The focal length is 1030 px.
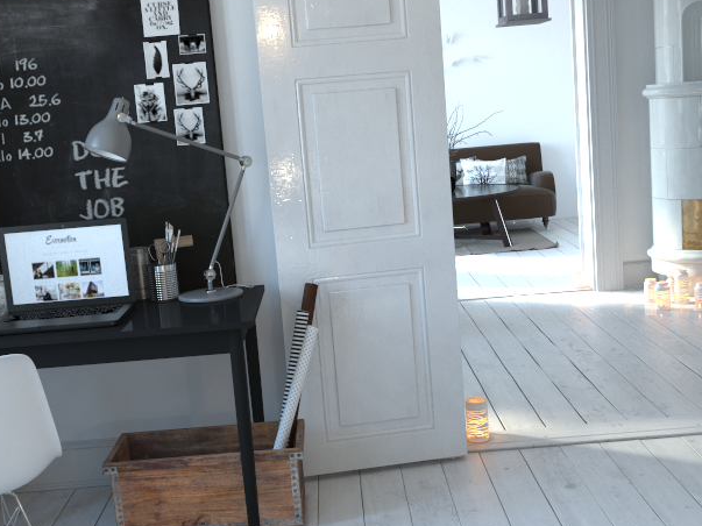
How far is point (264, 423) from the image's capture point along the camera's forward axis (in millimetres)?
3700

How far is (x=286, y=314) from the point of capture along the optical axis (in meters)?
3.77

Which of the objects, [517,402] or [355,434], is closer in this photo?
[355,434]

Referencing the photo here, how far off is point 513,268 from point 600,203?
139 cm

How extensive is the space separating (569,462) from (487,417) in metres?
0.40

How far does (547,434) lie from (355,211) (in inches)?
48.7

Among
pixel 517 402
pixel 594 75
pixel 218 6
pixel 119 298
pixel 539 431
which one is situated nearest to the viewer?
pixel 119 298

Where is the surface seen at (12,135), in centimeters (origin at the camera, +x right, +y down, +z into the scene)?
(-124, -47, 376)

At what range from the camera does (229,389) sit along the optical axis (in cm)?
399

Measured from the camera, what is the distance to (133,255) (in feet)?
12.0

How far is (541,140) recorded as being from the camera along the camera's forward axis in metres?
10.9

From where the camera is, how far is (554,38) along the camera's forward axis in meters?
10.7

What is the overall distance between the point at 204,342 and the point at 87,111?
3.58 feet

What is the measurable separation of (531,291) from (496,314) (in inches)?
27.1

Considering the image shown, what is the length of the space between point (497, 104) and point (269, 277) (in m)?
7.32

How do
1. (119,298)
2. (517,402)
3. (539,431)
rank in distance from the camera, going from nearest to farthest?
1. (119,298)
2. (539,431)
3. (517,402)

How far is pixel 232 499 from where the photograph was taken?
11.2 ft

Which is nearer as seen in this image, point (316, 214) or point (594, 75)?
point (316, 214)

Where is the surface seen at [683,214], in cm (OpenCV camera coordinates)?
(206, -30, 647)

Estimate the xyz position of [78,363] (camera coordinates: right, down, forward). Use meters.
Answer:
(-0.86, 0.32, 3.22)

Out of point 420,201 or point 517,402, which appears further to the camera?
point 517,402

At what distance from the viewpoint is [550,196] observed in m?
10.0

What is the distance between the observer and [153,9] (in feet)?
12.2
